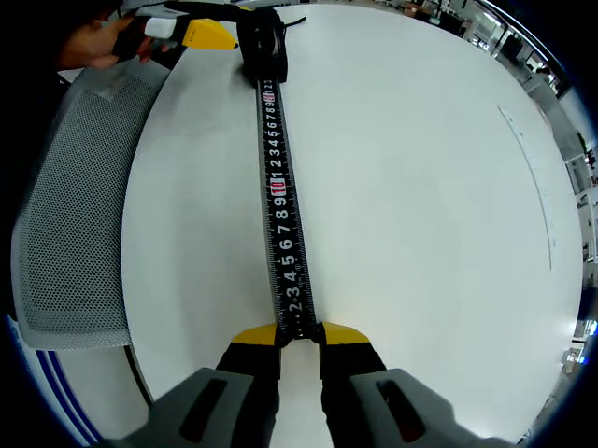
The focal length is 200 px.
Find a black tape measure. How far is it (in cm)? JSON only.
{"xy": [285, 246], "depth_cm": 12.0}
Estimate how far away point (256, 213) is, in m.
0.145
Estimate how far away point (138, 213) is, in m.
0.153
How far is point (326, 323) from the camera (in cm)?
10.6
